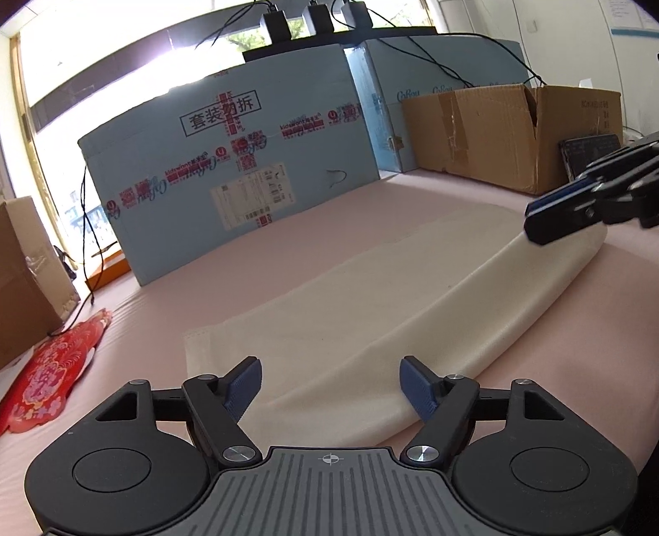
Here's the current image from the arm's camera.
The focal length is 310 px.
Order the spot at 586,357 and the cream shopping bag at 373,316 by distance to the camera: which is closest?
The spot at 586,357.

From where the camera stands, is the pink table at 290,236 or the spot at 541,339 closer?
The spot at 541,339.

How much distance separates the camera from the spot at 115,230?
411 millimeters.

